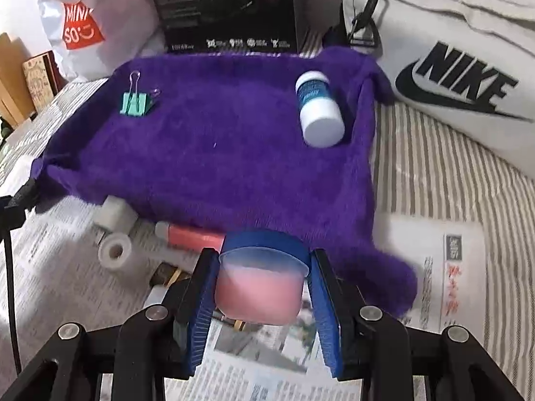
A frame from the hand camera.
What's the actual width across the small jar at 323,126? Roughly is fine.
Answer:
Around 0.03 m.
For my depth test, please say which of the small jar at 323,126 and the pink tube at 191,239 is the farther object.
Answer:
The small jar.
